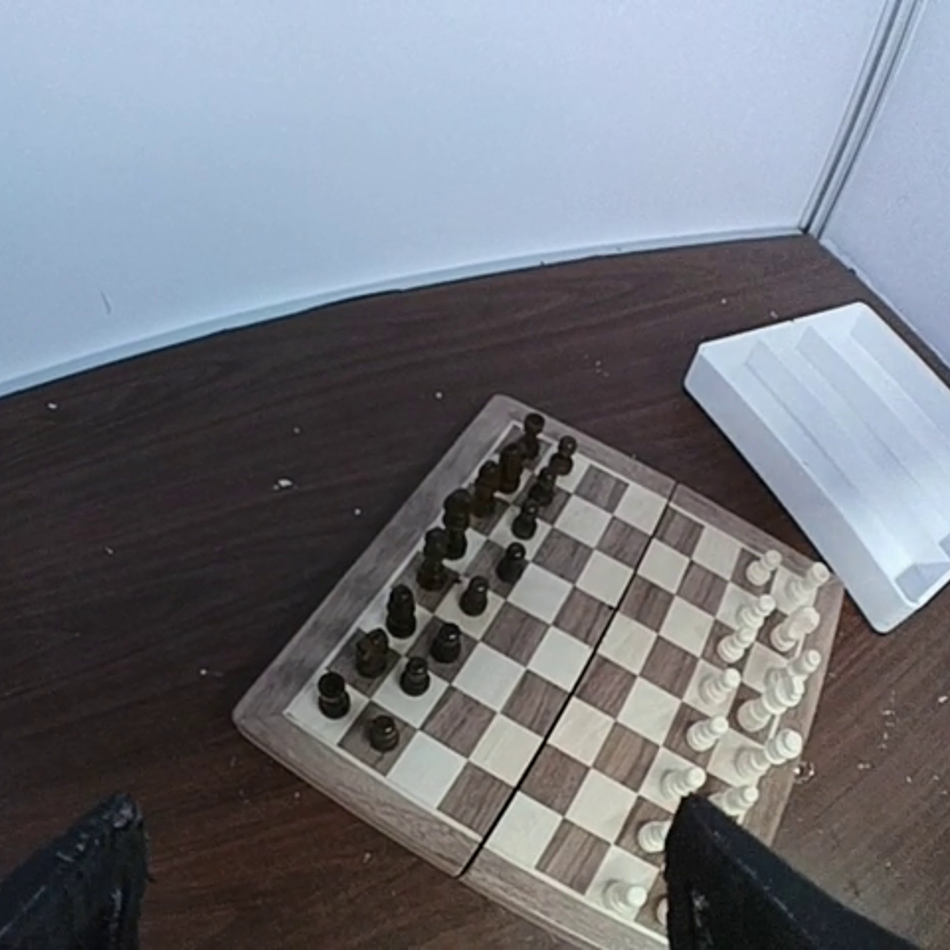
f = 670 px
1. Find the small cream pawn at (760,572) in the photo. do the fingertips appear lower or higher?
lower
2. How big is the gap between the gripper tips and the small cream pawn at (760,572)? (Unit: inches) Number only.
14.5
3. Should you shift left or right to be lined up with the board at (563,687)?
right
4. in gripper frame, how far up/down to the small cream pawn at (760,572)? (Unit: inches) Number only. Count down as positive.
4.6
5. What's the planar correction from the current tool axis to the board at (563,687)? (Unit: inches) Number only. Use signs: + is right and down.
3.3, 5.9
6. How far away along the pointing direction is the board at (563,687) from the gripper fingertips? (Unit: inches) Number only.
8.2
